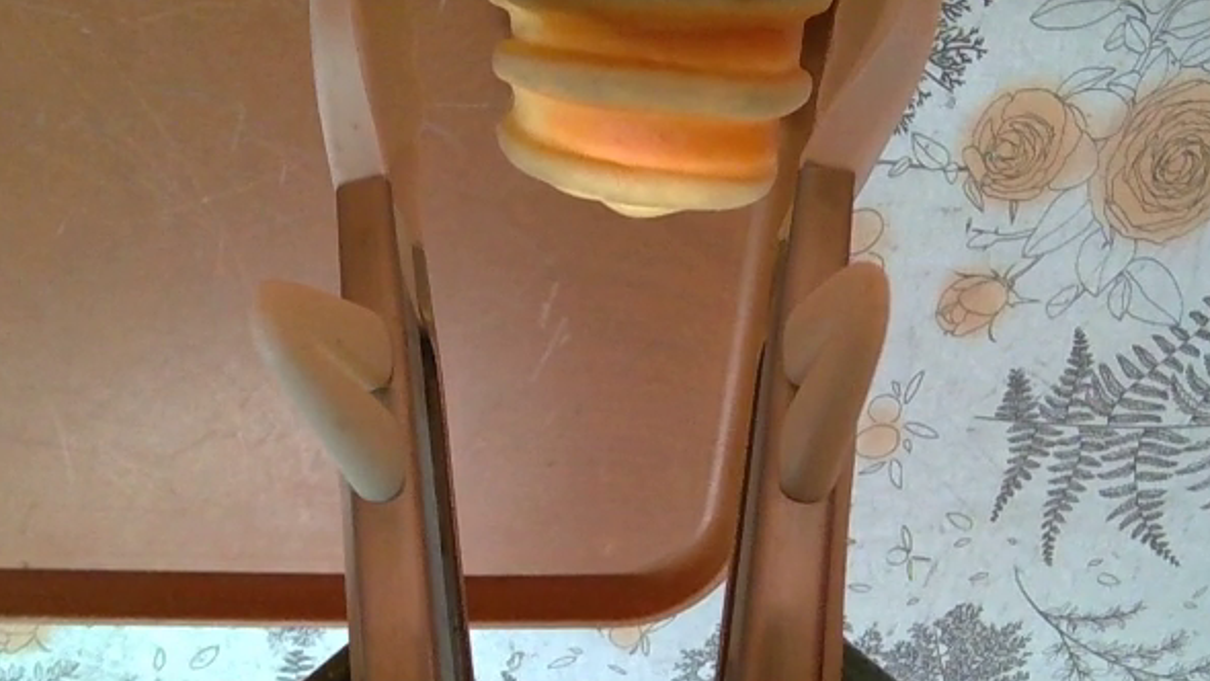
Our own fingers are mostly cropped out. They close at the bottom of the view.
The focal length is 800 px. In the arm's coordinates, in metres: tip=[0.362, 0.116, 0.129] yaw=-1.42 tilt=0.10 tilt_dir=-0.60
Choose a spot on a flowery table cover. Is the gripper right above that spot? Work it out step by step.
Flowery table cover: at (1038, 579)
Going straight down, the gripper lands at: (553, 362)
Offset right in the image ≈ 0.149 m
Offset up in the image ≈ -0.081 m
Image right, in the arm's axes = (cos(yaw), sin(yaw)) = (cos(-1.42), sin(-1.42)) = (0.150, -0.989)
Image up, in the arm's axes = (-sin(yaw), cos(yaw)) = (0.989, 0.150)
Move = offset right * image right + offset up * image up = 0.149 * (0.150, -0.989) + (-0.081) * (0.989, 0.150) = (-0.058, -0.160) m
New position = tip + move = (0.362, 0.116) + (-0.058, -0.160) = (0.304, -0.044) m
Distance to move = sqrt((-0.058)^2 + (-0.160)^2) = 0.170 m
Lined up (within 0.02 m)? 0.170 >= 0.02, so no
